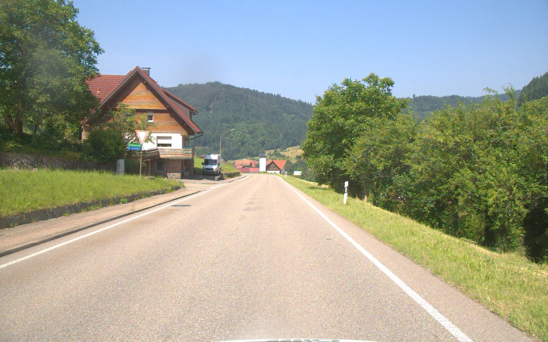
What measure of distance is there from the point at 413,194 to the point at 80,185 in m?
15.4

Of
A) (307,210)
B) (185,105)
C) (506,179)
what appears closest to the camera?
(506,179)

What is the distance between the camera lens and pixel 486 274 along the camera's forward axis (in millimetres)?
6419

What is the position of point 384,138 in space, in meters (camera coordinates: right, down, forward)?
(5.99, -1.63, 26.06)

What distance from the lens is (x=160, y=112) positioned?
51662mm

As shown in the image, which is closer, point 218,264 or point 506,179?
point 218,264

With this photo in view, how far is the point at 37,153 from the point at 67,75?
5567 millimetres

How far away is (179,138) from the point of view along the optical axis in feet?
171

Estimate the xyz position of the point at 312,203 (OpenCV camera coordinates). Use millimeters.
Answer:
(1529, 1487, 20553)

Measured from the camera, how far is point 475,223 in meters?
21.1

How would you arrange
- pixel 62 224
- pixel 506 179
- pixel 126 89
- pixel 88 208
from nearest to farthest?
pixel 62 224, pixel 506 179, pixel 88 208, pixel 126 89

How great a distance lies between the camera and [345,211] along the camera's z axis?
16200 millimetres

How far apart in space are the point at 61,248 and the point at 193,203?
1140 cm

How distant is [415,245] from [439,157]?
7.68 metres

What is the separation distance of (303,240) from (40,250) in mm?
5108

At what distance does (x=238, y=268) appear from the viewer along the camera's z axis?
722 cm

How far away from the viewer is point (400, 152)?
25.5 m

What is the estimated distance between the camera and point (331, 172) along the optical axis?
3670 cm

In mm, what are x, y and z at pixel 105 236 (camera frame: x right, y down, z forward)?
(-3880, 1455, 10342)

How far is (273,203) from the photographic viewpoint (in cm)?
2043

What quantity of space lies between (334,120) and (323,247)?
74.7ft

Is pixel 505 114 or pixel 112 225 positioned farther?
pixel 505 114

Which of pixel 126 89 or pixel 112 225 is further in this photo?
pixel 126 89
